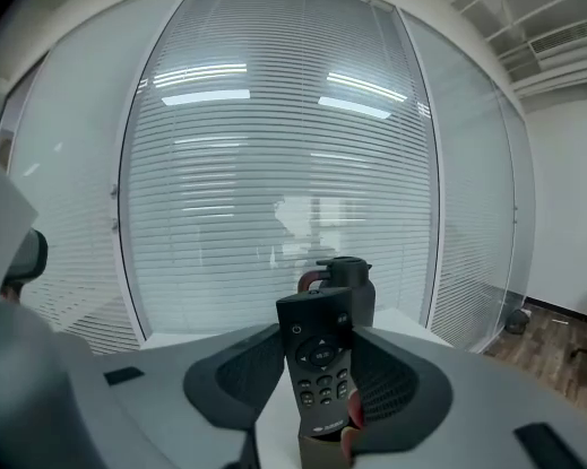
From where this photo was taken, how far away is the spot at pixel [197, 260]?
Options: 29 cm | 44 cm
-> 44 cm
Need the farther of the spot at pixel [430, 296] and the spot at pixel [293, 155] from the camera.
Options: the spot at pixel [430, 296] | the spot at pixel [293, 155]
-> the spot at pixel [430, 296]
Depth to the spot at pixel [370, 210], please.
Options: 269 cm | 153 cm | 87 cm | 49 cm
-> 49 cm
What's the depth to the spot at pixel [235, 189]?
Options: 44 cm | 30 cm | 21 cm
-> 44 cm
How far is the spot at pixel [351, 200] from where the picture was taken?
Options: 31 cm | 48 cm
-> 48 cm
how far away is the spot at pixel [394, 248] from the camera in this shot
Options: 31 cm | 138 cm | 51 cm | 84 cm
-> 51 cm
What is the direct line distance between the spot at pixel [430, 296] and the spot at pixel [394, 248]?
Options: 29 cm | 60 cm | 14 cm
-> 29 cm
